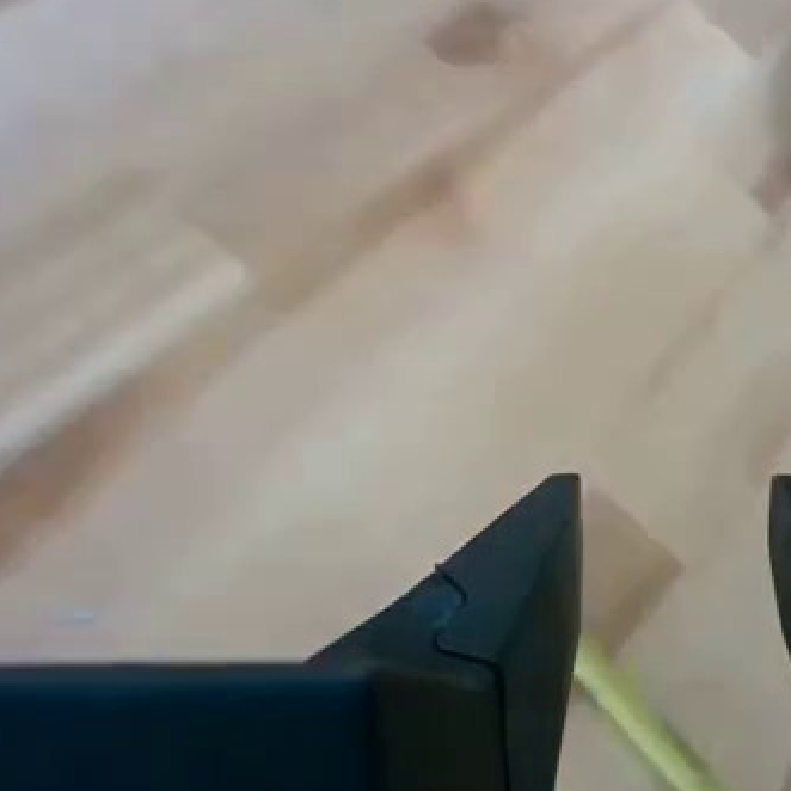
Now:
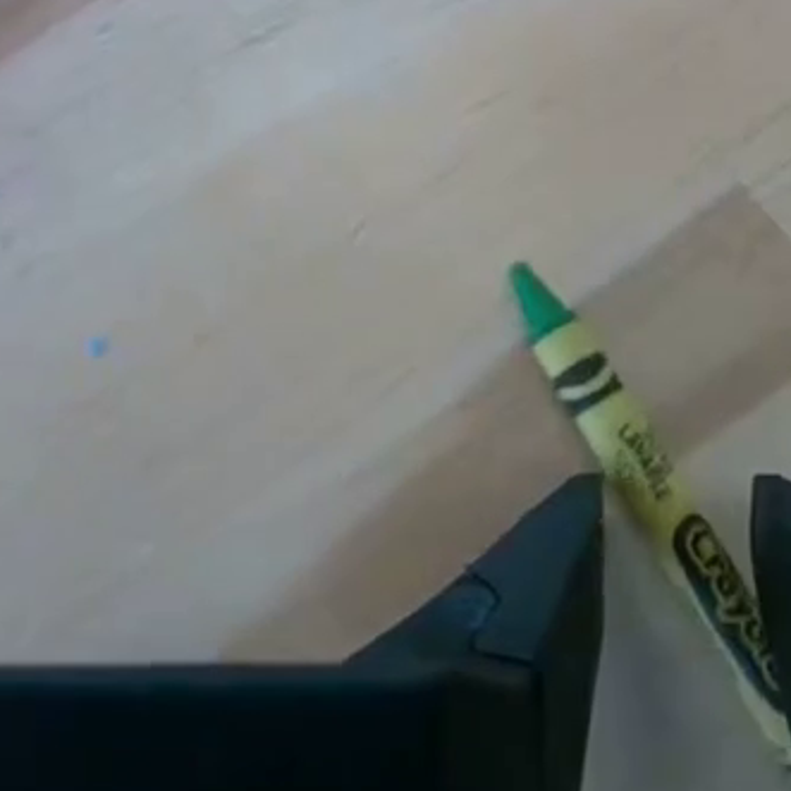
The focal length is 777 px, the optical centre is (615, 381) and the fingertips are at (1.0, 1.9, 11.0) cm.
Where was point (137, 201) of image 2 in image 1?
[204, 586]
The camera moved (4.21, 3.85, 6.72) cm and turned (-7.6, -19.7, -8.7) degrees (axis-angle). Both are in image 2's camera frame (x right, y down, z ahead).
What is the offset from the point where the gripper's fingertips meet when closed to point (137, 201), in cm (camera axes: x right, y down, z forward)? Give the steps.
Same point in image 1: (204, 586)
Lens distortion: small
Corrected for the turn = (204, 586) rotated by (7.6, 19.7, 8.7) degrees = (493, 425)
Disparity in x = 493 - 137 = 356 px
Pixels from centre = 493 - 615 = -122 px
Depth = (focal length * move right - pixels from centre * move ahead) / disparity = (777 * 4.21 - (-122) * 6.72) / 356 = (3271.17 - (-819.84)) / 356 = 4091.01 / 356 = 11.5 cm
Right of the camera = (x - centre x) * depth / focal length = (137 - 615) * 11.5 / 777 = -7.1 cm
Down from the camera = (y - centre y) * depth / focal length = (201 - 381) * 11.5 / 777 = -2.7 cm
Offset = (right, down, depth) - fingertips = (-7.1, -2.7, 11.5) - (1.0, 1.9, 11.0) = (-8.1, -4.6, 0.5) cm
If I closed now, would that point be between the fingertips? no
